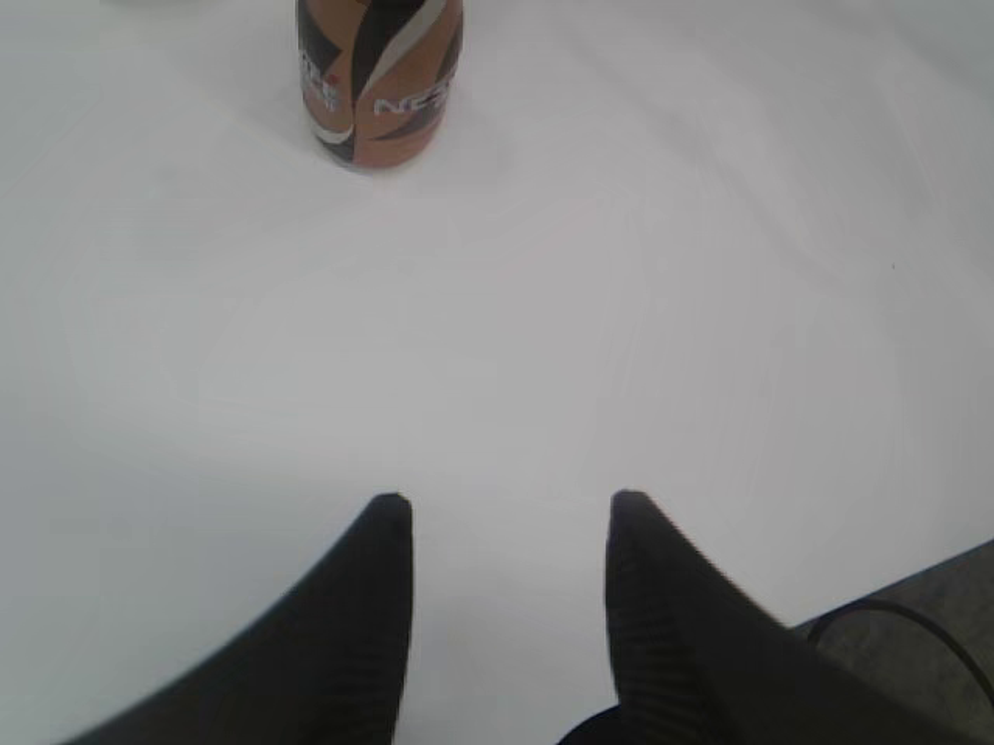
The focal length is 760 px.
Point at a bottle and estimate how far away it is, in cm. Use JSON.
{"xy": [378, 58], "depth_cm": 24.6}
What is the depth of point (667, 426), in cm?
33.8
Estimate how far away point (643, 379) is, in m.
0.339
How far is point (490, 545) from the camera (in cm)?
31.3
